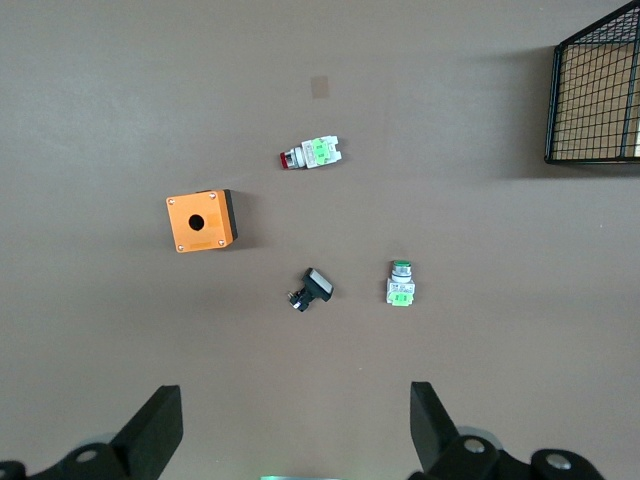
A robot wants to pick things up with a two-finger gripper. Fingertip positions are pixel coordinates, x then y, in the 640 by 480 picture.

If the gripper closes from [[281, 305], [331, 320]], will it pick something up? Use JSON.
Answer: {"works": false, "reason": "slips"}

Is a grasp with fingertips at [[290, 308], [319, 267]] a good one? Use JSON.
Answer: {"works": true}

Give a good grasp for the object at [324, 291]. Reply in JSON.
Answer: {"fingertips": [[289, 310], [332, 274]]}

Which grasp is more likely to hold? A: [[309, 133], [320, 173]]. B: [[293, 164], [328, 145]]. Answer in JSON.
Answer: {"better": "A", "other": "too_narrow"}

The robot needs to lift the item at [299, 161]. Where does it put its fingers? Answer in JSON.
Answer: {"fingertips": [[305, 134], [315, 174]]}

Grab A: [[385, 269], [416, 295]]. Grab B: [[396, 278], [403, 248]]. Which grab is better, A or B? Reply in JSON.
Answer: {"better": "A", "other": "finger_hits_object"}

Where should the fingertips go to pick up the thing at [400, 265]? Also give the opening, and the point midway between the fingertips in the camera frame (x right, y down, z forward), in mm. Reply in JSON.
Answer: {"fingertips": [[381, 279], [419, 284]], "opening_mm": 58, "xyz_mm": [117, 56, 586]}

